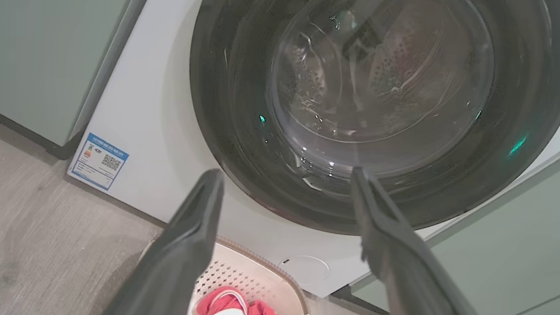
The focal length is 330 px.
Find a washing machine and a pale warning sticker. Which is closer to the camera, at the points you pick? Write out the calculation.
Washing machine: at (417, 44), depth ≈ 43.6 cm
Pale warning sticker: at (101, 159), depth ≈ 55.9 cm
Comparison: 43.6 < 55.9
Closer to the camera: washing machine
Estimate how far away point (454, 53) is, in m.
0.430
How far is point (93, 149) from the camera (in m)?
0.546
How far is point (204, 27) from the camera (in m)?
0.384
